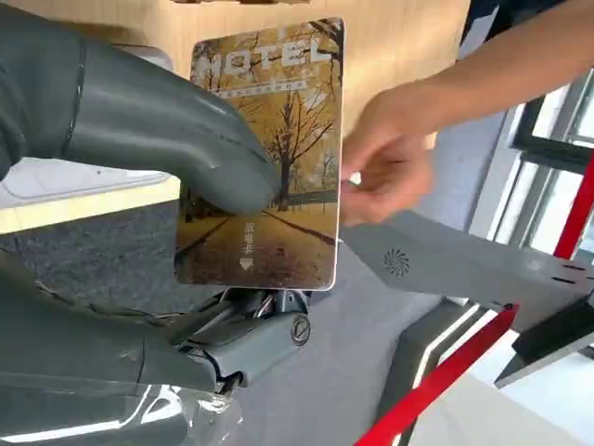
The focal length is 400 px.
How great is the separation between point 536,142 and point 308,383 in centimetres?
234.9

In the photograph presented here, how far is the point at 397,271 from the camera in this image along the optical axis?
1.317 m

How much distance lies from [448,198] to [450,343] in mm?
1295

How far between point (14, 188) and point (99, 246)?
3.260ft

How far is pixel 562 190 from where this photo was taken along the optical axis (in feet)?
12.014

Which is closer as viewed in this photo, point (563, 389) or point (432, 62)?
point (432, 62)

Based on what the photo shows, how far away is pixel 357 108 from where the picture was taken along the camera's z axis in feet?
1.430

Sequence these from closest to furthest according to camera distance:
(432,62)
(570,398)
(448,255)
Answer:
(432,62)
(448,255)
(570,398)

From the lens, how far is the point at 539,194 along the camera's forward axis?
358.9cm

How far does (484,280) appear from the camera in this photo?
3.722 ft

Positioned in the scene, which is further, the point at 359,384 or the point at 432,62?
the point at 359,384

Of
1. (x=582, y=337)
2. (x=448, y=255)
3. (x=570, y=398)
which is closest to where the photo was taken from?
(x=582, y=337)

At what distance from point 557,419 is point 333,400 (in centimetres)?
137.5

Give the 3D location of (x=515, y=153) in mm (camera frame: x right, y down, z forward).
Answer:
(1576, -502, 3014)

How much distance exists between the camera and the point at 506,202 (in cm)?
325.4

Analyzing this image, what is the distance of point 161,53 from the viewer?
243 mm

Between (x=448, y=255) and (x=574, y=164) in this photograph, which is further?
(x=574, y=164)

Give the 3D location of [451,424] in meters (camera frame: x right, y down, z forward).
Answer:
(1.130, 1.482, 3.009)

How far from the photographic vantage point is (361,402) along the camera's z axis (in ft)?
10.349

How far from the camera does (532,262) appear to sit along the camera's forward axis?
3.662 ft

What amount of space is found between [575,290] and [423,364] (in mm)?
2361

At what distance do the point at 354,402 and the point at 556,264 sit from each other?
2321 millimetres

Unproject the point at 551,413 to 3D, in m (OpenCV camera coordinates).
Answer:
(1.605, 1.204, 2.626)
